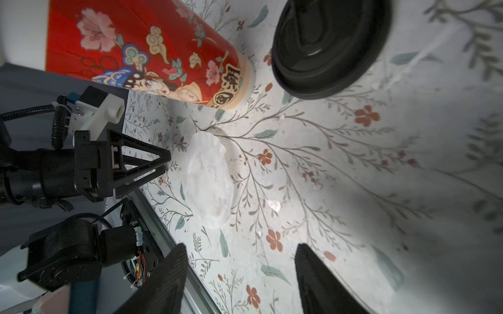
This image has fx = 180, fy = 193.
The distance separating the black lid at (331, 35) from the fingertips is 15 cm.
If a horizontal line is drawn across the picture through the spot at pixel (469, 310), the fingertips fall above it.
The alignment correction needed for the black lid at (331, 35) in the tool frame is 6 cm to the right and 10 cm up.
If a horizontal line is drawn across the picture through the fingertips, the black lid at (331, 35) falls above it.
